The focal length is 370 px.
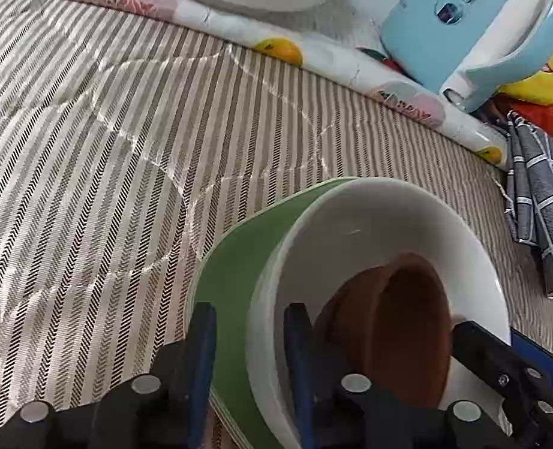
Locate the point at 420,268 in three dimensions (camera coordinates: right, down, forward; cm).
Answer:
(5.3, 1.6, 12.8)

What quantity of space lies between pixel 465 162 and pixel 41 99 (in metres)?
0.362

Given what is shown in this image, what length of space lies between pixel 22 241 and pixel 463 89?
1.232ft

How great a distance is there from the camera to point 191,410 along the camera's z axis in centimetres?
7.1

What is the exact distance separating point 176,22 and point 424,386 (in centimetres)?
26.9

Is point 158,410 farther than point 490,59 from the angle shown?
No

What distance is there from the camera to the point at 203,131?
210mm

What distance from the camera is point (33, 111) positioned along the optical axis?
0.167m

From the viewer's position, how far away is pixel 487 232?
0.303 metres

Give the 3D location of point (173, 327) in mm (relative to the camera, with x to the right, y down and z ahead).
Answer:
(-46, 47, 157)

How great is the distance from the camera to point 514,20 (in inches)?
9.43

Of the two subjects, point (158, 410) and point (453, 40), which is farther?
point (453, 40)

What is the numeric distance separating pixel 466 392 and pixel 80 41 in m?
0.304

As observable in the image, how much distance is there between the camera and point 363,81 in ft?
0.903

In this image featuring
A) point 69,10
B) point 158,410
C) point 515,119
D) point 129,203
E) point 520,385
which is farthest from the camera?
point 515,119

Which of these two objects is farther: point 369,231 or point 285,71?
point 285,71

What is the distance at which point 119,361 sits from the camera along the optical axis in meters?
0.140

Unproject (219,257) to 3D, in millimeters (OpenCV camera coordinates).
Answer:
(-20, 12, 128)

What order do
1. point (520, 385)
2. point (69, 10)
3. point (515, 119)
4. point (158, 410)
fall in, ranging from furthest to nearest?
point (515, 119) > point (69, 10) > point (520, 385) > point (158, 410)

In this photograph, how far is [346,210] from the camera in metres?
0.134

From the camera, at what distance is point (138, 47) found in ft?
0.710

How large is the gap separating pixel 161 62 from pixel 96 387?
0.650 feet

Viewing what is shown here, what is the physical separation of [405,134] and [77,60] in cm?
26.4
